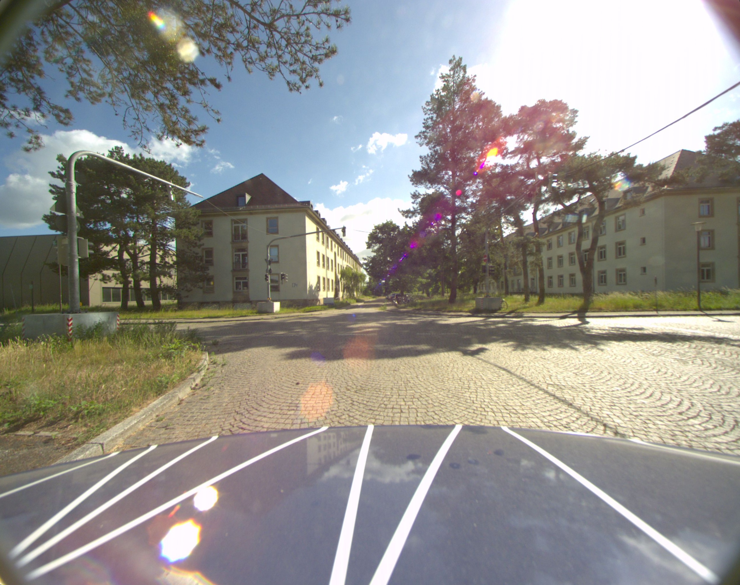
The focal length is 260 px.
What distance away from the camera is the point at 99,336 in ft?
23.5

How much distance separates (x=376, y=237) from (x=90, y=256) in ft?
108

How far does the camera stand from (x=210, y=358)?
7.26 meters

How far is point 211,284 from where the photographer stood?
1329 inches

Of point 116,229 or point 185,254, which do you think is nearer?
point 116,229

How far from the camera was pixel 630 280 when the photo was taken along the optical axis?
32691mm

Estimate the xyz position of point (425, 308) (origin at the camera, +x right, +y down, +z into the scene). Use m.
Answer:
(4.82, 1.14, 23.20)

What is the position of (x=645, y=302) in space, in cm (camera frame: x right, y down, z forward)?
(1850, 51, 1756)

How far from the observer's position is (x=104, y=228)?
2493 cm

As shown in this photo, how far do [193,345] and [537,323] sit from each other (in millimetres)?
14674

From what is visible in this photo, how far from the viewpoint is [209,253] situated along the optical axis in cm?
3587

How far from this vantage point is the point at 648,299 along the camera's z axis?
18813 millimetres

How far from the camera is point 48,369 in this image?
5447 millimetres

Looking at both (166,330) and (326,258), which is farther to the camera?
(326,258)

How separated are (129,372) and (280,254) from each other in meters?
28.2

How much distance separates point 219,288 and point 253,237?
7676mm

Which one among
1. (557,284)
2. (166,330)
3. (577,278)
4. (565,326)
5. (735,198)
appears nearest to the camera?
(166,330)

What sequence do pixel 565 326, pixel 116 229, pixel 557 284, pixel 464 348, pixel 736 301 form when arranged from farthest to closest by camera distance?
pixel 557 284
pixel 116 229
pixel 736 301
pixel 565 326
pixel 464 348

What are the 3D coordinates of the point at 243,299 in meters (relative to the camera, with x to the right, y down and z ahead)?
(-15.73, 0.51, 31.92)

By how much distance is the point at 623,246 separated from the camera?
3371cm

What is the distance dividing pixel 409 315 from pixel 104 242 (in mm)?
27354

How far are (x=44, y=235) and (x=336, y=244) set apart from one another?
1536 inches

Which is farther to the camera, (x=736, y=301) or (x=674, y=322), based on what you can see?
(x=736, y=301)
